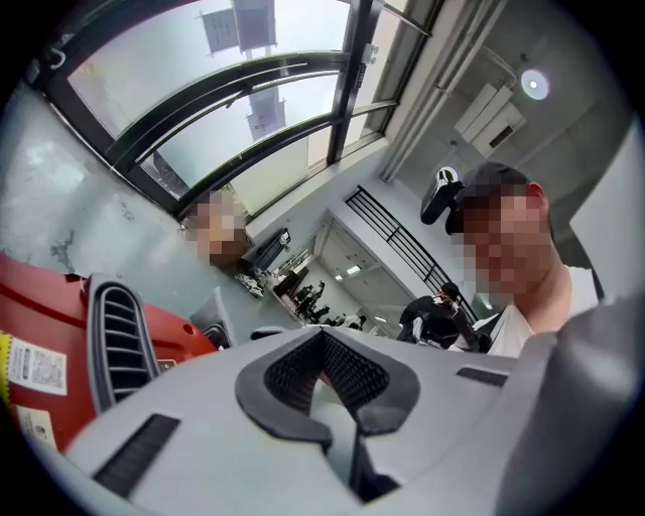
the spot at pixel (x=397, y=221) depth: 13.2 feet
the spot at pixel (x=246, y=279) depth from viewpoint: 6.3 feet
sensor-to-spot at pixel (x=261, y=293) distance: 6.6 feet
depth of the spot at pixel (x=247, y=200): 6.4 feet
Euclidean the spot at pixel (x=407, y=282)–the spot at pixel (x=397, y=221): 5.7 feet
the spot at pixel (x=407, y=282) distance to camera: 11.5 feet
extra depth of the spot at pixel (x=312, y=205) over the spot at pixel (x=236, y=194): 3.8 feet
